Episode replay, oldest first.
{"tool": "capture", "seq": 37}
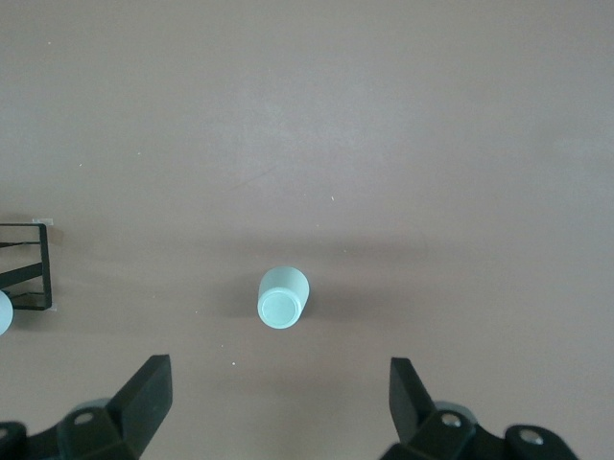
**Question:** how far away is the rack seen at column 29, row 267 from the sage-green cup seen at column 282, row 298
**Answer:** 36.8cm

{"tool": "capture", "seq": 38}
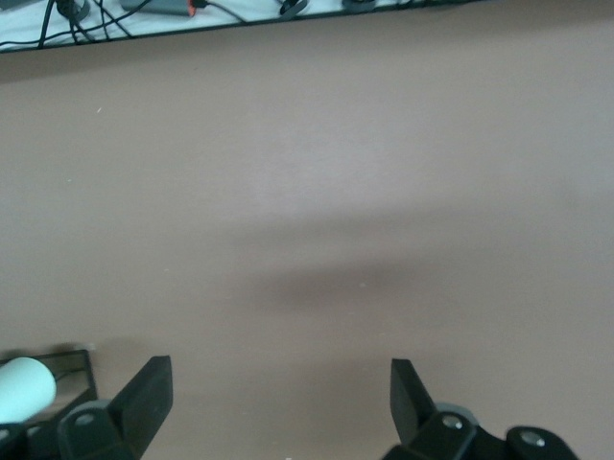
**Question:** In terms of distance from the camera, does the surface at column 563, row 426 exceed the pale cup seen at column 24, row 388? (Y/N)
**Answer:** Y

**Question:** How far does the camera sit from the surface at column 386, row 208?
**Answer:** 52.6cm

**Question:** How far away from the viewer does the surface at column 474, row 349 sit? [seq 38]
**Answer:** 54.4cm

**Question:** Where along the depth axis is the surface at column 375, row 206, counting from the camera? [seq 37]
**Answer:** 54.2cm

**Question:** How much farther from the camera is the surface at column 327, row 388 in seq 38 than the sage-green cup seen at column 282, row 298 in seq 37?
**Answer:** 8.5cm

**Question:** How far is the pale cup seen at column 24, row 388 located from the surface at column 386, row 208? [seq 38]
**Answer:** 51.2cm

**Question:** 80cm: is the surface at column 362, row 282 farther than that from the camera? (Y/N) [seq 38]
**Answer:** N

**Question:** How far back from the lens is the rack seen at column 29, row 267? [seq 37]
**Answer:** 52.2cm

